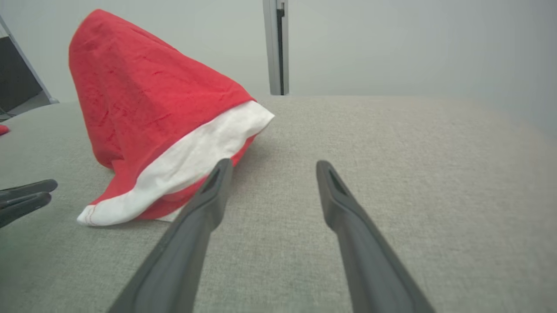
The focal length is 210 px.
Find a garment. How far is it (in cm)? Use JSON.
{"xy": [151, 113], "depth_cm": 16.7}
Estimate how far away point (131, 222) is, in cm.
18.8
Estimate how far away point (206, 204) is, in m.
0.076
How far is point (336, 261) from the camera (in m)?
0.154
